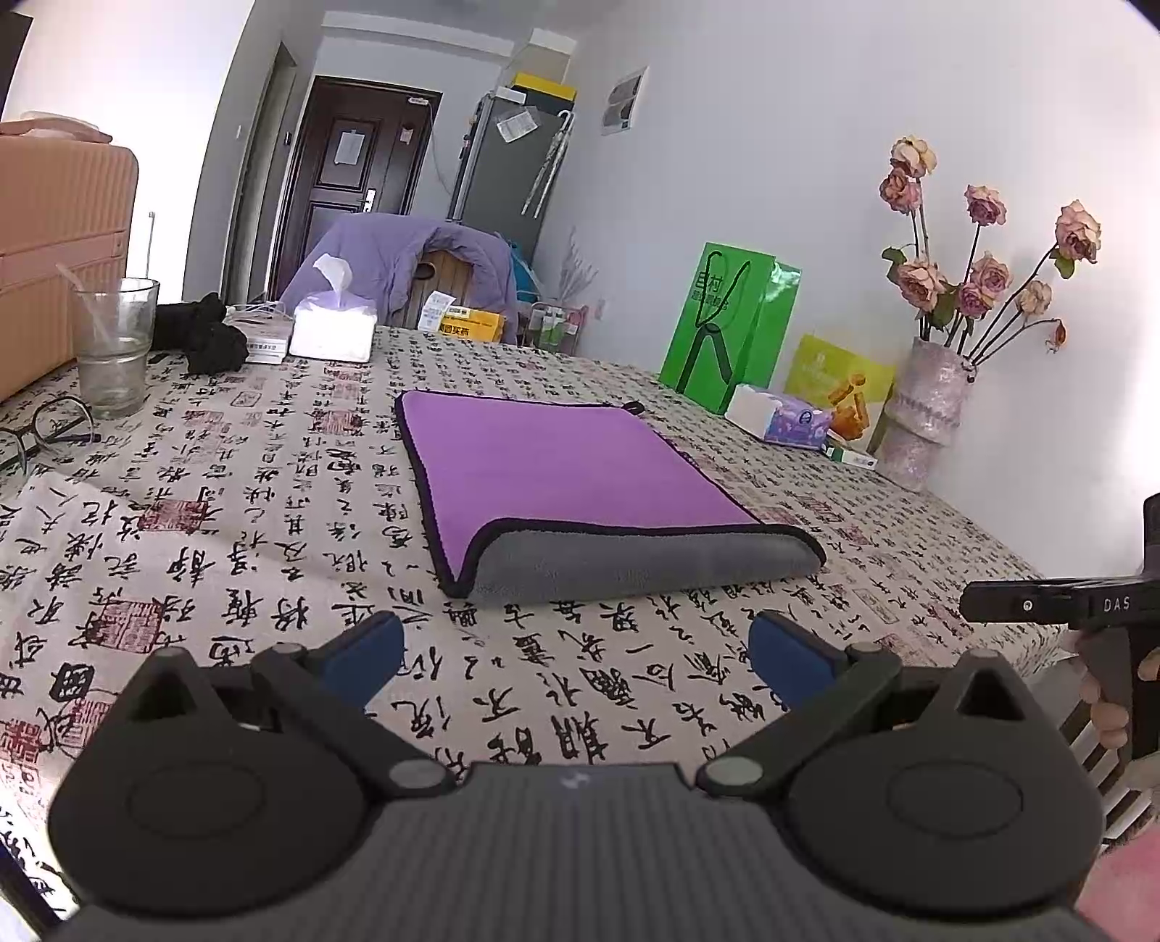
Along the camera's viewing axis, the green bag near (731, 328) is 83.5 centimetres out.
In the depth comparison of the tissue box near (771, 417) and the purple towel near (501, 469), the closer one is the purple towel.
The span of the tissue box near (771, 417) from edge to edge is 7.3 centimetres.
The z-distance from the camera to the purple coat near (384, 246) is 112.1 centimetres.
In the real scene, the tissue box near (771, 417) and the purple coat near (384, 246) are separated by 93.6 centimetres, point to point.
